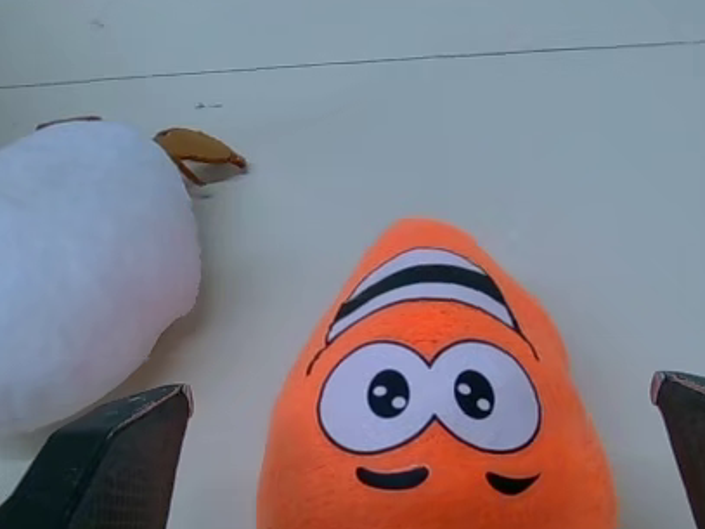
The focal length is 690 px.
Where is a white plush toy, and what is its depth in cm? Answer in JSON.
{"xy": [42, 276], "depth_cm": 14.8}
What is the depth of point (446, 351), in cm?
12.0
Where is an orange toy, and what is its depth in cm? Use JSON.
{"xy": [439, 503], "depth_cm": 10.5}
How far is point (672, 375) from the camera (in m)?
0.10
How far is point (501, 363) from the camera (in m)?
0.12
